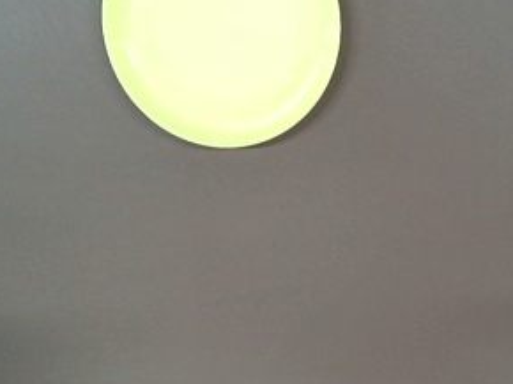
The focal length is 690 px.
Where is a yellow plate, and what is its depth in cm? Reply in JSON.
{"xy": [220, 9], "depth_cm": 53.3}
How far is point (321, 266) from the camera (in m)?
0.605
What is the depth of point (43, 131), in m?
0.575
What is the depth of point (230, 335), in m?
0.631
